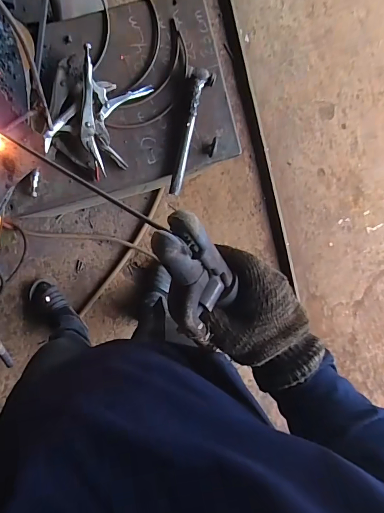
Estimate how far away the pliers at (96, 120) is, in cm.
68.0
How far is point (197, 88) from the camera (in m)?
0.689
